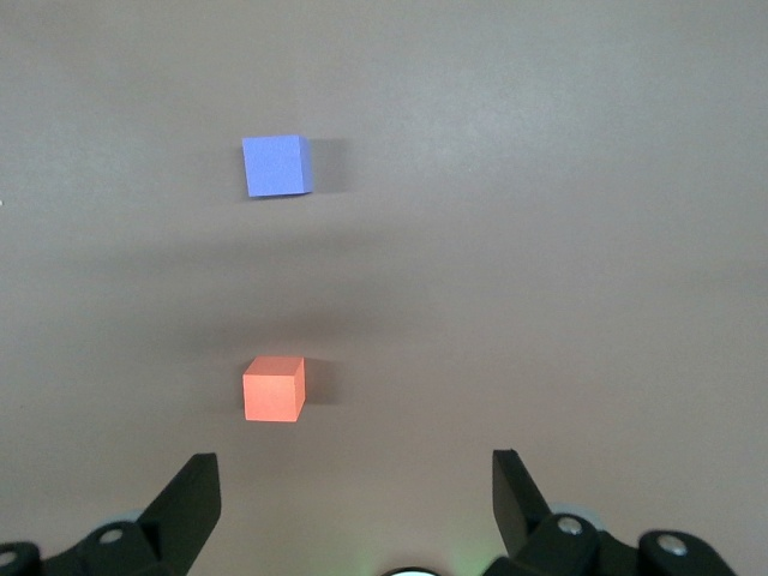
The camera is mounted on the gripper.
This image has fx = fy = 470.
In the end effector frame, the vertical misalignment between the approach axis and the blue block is 15.4cm up.
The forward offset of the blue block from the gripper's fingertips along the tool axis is 34.2cm.
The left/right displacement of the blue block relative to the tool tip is 9.9cm left.
